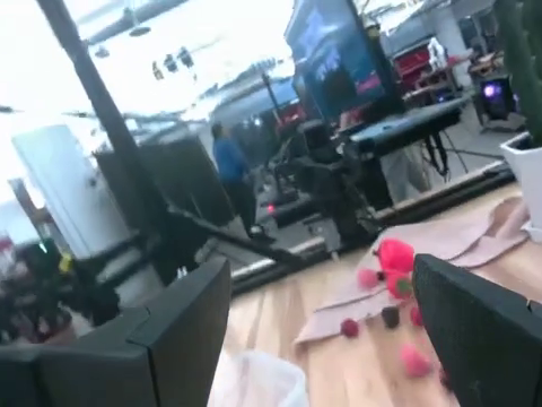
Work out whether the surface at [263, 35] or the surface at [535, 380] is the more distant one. Probably the surface at [263, 35].
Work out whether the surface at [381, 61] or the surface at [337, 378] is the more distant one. Probably the surface at [381, 61].
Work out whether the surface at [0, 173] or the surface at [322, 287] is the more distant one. Probably the surface at [0, 173].
